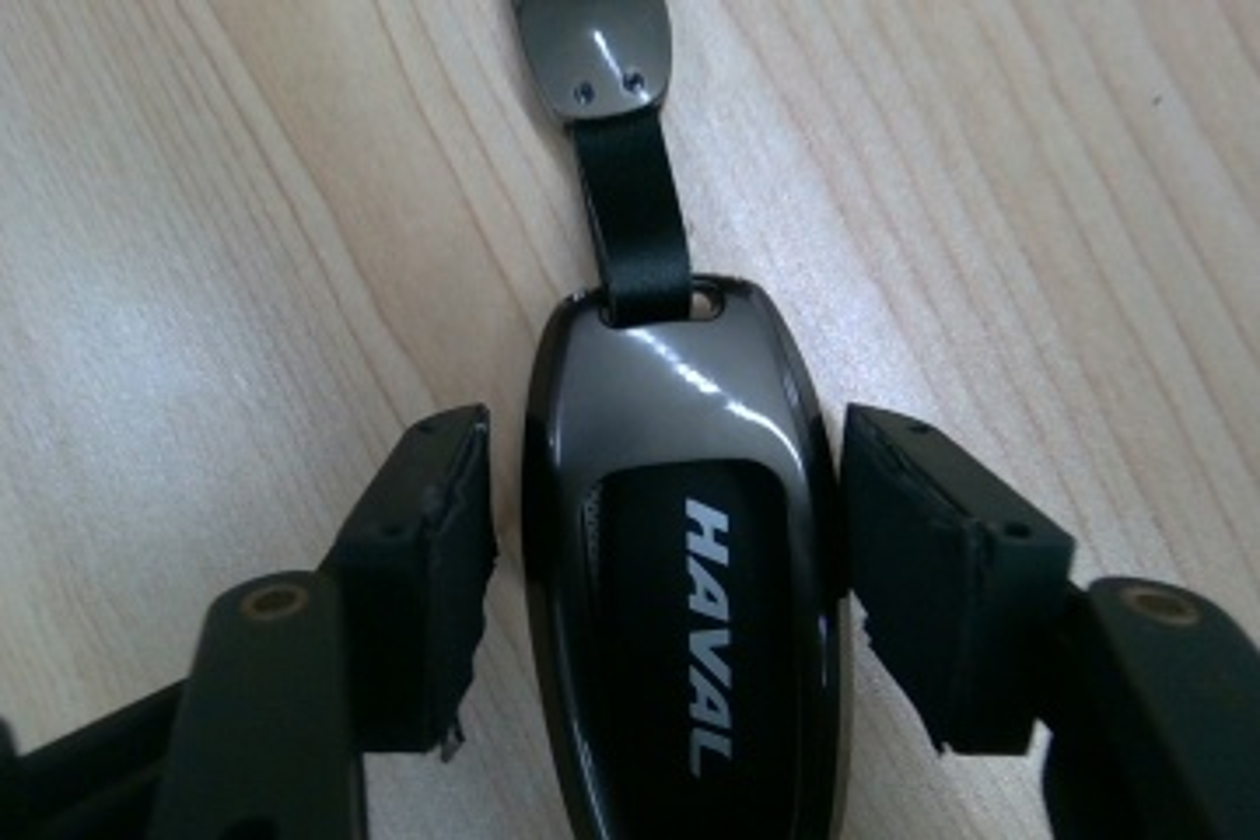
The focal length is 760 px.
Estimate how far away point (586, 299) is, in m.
0.089
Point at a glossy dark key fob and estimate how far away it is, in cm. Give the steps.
Pixel: (680, 533)
Edges: (526, 558), (838, 558)
Apparent span = 838 - 526 = 312 px
Actual span ≈ 3.6 cm
Distance = focal length × actual span / apparent span = 760 × 3.6 / 312 = 8.8 cm
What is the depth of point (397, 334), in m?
0.111
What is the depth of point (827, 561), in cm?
8.6
